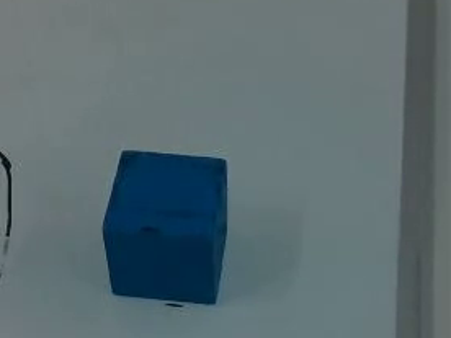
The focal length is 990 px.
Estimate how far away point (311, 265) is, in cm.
47.8
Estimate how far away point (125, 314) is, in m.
0.464
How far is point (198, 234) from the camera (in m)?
0.428
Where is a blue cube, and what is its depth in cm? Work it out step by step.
Pixel: (167, 206)
Opposite edges: (158, 298), (171, 154)
Span in pixels = sqrt((171 - 158)^2 + (298 - 154)^2) = 145 px
True span ≈ 6.7 cm
Depth = focal length * true span / span in pixels = 990 * 6.7 / 145 = 45.7 cm
